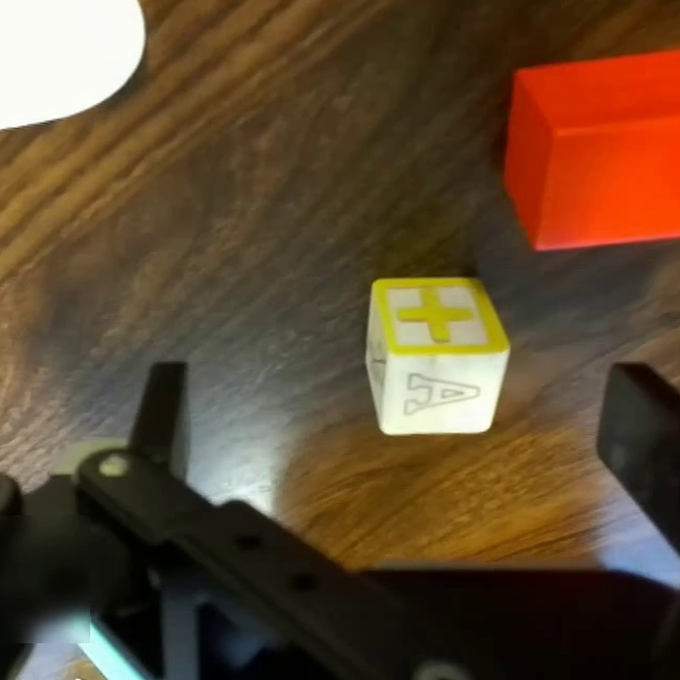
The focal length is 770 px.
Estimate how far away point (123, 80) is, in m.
0.157
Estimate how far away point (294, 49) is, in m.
0.163
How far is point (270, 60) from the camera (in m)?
0.164
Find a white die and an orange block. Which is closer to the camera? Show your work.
White die: pixel (436, 358), depth ≈ 18.4 cm
Orange block: pixel (627, 125), depth ≈ 14.3 cm
Depths: 14.3 < 18.4
Answer: orange block
